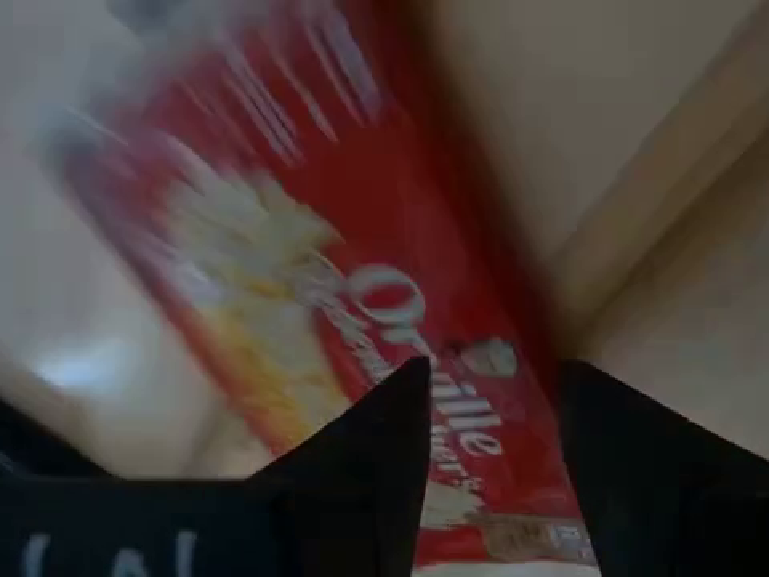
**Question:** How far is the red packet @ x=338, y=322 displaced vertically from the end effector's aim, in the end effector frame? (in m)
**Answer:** Jog 0.008 metres up.

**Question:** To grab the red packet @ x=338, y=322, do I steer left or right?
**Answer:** From what I can see, left.

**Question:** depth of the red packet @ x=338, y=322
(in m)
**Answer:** It's roughly 0.121 metres from the lens.

